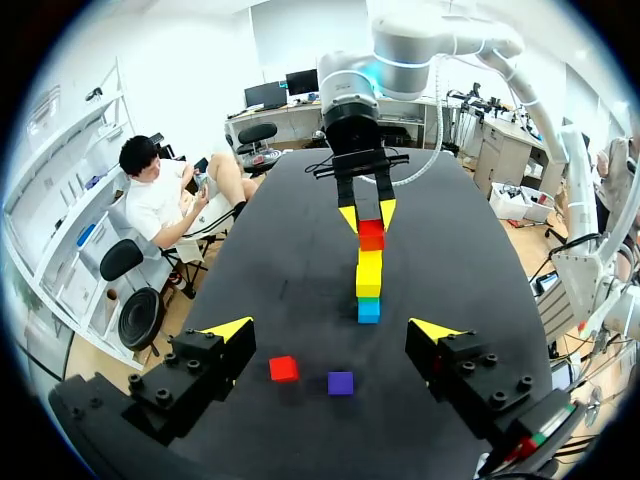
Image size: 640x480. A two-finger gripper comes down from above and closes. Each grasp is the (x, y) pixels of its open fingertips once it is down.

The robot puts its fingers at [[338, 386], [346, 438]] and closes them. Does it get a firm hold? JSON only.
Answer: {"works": false, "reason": "finger_hits_object"}

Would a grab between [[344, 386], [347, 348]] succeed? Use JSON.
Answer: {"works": false, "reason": "finger_hits_object"}

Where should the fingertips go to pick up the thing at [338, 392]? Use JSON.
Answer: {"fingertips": [[322, 385], [360, 384]]}

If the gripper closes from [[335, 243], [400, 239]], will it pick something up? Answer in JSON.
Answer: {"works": true}

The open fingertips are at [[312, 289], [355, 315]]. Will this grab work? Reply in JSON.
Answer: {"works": false, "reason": "misses"}

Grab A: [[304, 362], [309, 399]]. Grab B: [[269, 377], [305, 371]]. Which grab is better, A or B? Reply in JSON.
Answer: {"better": "B", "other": "slips"}

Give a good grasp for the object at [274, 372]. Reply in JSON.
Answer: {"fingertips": [[268, 373], [305, 368]]}

